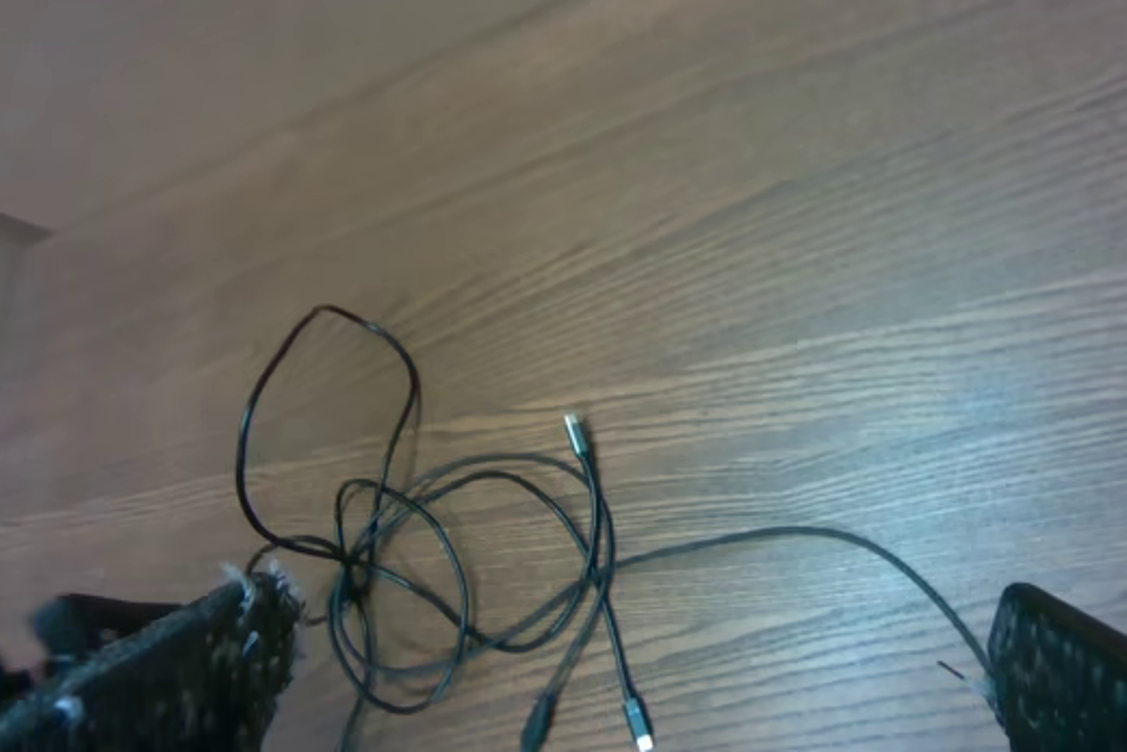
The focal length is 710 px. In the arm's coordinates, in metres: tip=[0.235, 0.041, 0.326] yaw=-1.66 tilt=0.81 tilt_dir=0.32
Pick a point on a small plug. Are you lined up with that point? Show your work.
Small plug: pixel (638, 718)
Going straight down, the gripper lands at: (888, 584)
Error right in the picture ≈ -0.153 m
Error up in the picture ≈ -0.079 m
Picture right, in the arm's axes = (cos(yaw), sin(yaw)) = (cos(-1.66), sin(-1.66)) = (-0.089, -0.996)
Picture up, in the arm's axes = (-sin(yaw), cos(yaw)) = (0.996, -0.089)
Move = error right * picture right + error up * picture up = -0.153 * (-0.089, -0.996) + (-0.079) * (0.996, -0.089) = (-0.065, 0.159) m
New position = tip + move = (0.235, 0.041) + (-0.065, 0.159) = (0.170, 0.200) m
Length of the move = sqrt((-0.065)^2 + 0.159^2) = 0.172 m
Lined up (within 0.02 m)? 0.172 >= 0.02, so no
